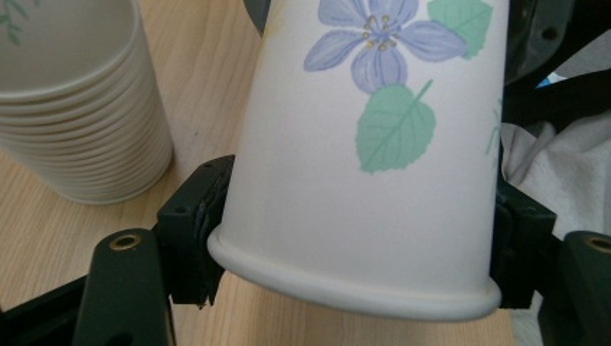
Q1. How much deeper does the surface at <605, 163> sit in the image than the surface at <574, 248>? Measure in inches.
A1. 6.4 inches.

Q2. Need the closer of the surface at <186, 191> and the surface at <69, 123> to the camera.
A2. The surface at <186, 191>.

Q3. How far are the surface at <605, 163> and the surface at <574, 248> from each other? Measure in inches.
A3. 9.2 inches.

Q4. What depth does the camera see the surface at <490, 46> at? Measure in inches.
A4. 2.4 inches.

